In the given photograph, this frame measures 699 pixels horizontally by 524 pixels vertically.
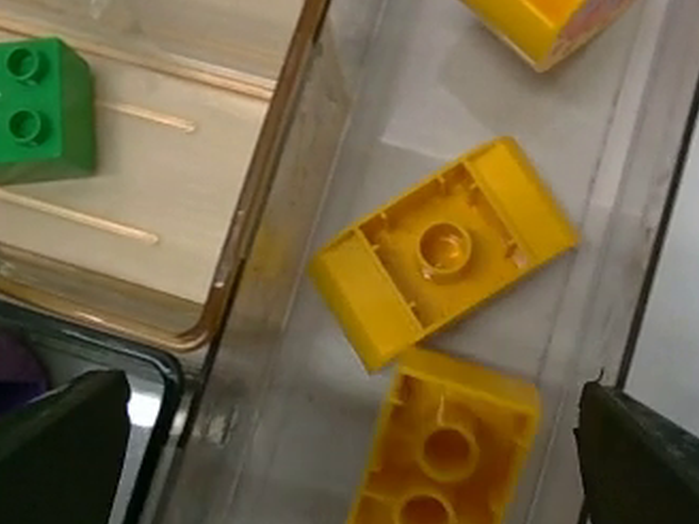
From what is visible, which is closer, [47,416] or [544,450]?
[47,416]

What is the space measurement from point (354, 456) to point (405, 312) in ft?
0.143

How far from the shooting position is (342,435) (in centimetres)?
21.5

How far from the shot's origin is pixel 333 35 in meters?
0.181

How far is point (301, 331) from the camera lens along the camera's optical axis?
0.220 metres

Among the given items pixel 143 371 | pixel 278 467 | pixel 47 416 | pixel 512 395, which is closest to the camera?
pixel 47 416

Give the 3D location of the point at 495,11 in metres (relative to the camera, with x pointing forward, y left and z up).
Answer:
(0.187, -0.032, 0.055)

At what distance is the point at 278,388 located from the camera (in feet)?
0.717

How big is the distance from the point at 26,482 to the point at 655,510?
82mm

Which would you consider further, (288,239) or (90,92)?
(90,92)

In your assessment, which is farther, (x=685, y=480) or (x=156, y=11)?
(x=156, y=11)

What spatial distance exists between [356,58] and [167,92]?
0.179ft

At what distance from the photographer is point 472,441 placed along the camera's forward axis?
0.611 feet

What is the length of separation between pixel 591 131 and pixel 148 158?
119 mm

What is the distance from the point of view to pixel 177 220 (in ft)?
0.749

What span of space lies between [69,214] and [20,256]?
0.056ft

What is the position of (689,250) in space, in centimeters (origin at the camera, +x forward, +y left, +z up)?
(21.4, -8.8, 0.3)

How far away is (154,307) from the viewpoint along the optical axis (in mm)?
217

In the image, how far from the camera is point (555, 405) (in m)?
0.210

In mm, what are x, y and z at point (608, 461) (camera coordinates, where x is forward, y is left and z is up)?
(126, -40, -31)

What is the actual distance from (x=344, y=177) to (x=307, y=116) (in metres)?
0.048

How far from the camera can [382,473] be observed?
7.51 inches

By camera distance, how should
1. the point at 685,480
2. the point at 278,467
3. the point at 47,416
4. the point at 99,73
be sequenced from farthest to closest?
the point at 99,73 > the point at 278,467 > the point at 47,416 > the point at 685,480
